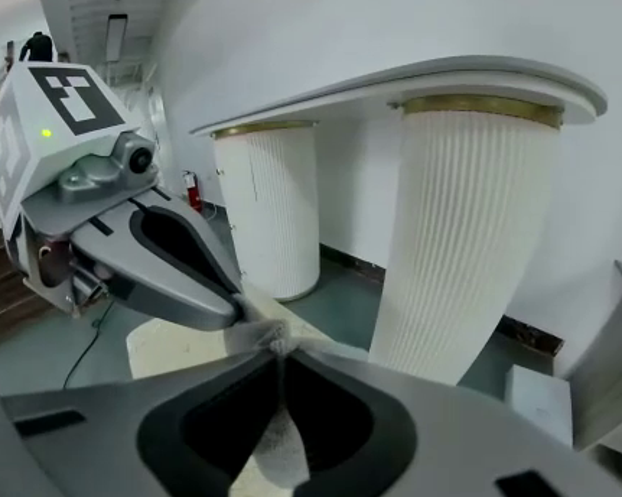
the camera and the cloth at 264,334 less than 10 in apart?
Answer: Yes.
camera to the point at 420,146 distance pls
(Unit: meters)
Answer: 0.310 m.
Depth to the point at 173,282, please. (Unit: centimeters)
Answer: 10.2 cm.
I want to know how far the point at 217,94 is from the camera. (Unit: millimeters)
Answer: 1416 mm.
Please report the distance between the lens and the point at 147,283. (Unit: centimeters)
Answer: 9.1 cm.
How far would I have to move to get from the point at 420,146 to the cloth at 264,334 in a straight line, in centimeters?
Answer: 34.5 cm.
